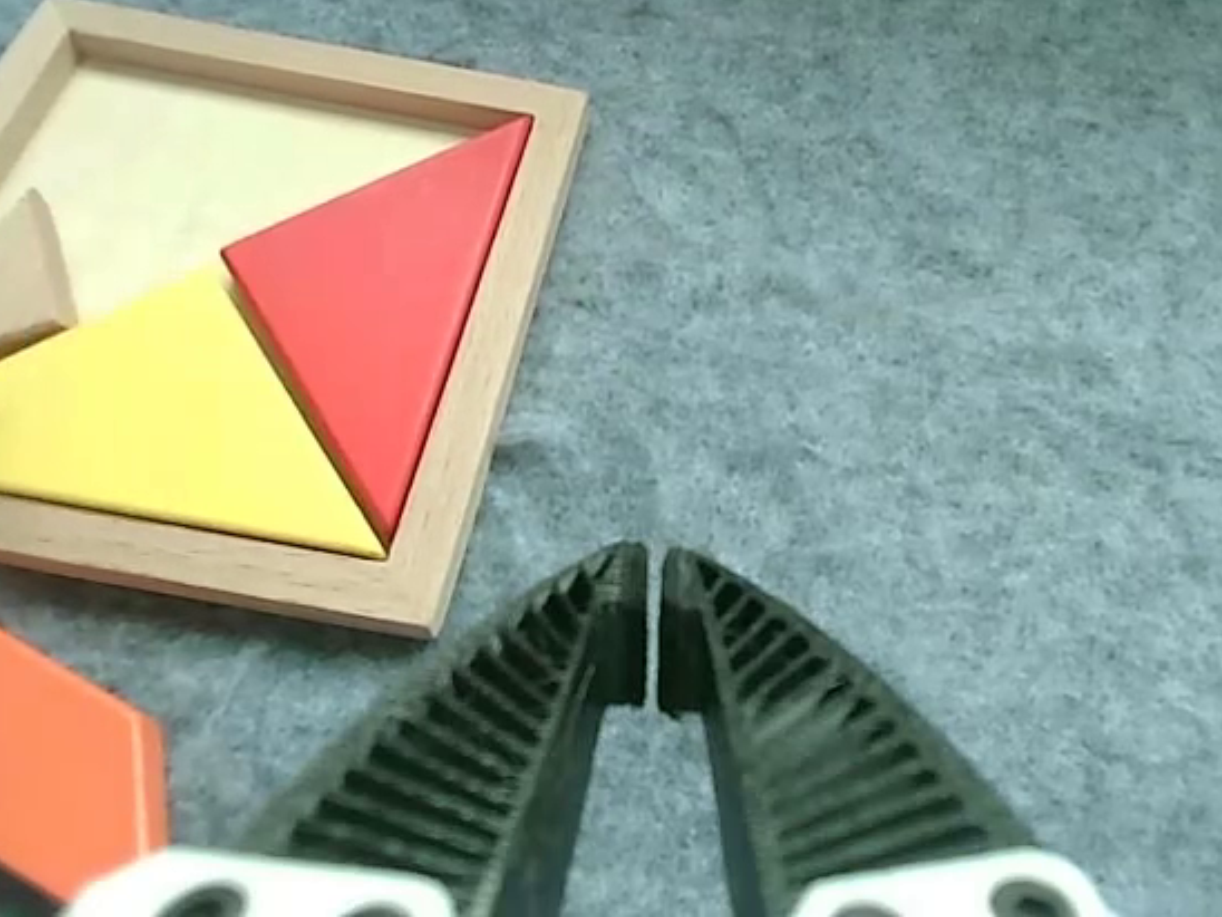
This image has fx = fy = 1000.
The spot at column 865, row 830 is 3.3 inches above the tabletop.
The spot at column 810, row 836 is 3.3 inches above the tabletop.
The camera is 6.7 inches above the tabletop.
